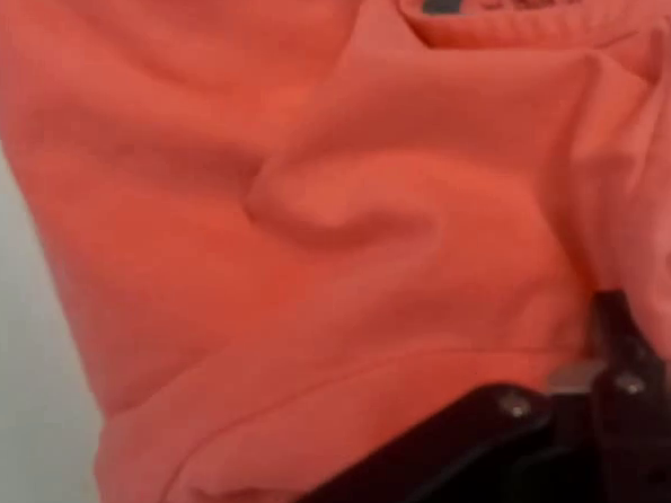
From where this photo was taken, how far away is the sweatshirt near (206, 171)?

0.236 meters

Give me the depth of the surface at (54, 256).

0.241 meters

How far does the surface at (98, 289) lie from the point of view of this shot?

0.239 meters

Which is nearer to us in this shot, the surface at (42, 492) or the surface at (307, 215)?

the surface at (307, 215)

